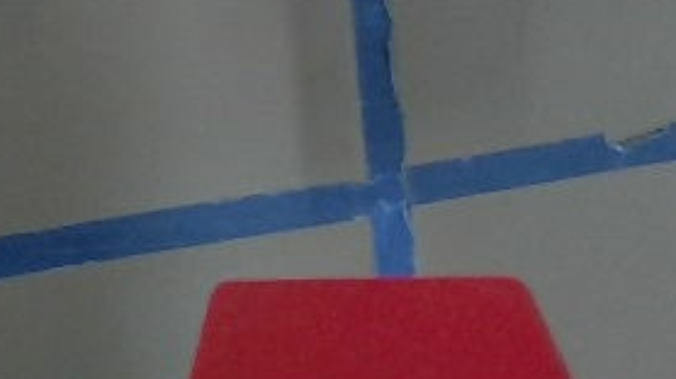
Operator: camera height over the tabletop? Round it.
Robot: 0.23m.
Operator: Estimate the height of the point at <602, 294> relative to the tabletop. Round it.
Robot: 0.00m.
